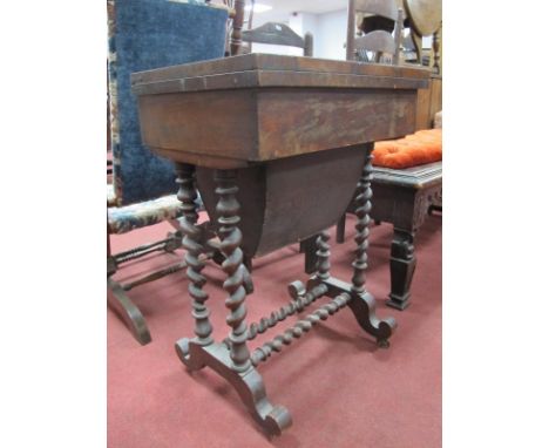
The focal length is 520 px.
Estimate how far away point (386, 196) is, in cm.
170.2
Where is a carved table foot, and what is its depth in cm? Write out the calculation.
Position in the image: (241, 385)
Endpoints: (187, 340), (287, 427)
Span in the image = √((287 − 187)² + (427 − 340)²) = 133 px
True span ≈ 32.1 cm
Distance = focal length × true span / span in the image = 520 × 32.1 / 133 = 125.5 cm
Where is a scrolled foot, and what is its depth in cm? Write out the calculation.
Position in the image: (262, 404)
Endpoints: (241, 375), (282, 430)
Span in the image = √((282 − 241)² + (430 − 375)²) = 69 px
True span ≈ 16.3 cm
Distance = focal length × true span / span in the image = 520 × 16.3 / 69 = 122.8 cm
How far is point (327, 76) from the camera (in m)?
1.036
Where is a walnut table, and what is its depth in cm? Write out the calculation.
Position in the image: (276, 188)
Endpoints: (262, 427), (286, 58)
Span in the image = √((286 − 262)² + (427 − 58)²) = 370 px
True span ≈ 82.1 cm
Distance = focal length × true span / span in the image = 520 × 82.1 / 370 = 115.4 cm
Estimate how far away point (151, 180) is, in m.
1.665
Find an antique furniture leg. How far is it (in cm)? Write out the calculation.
Position in the image: (235, 286)
Endpoints: (190, 167), (268, 432)
Span in the image = √((268 − 190)² + (432 − 167)²) = 276 px
True span ≈ 66.4 cm
Distance = focal length × true span / span in the image = 520 × 66.4 / 276 = 125.1 cm
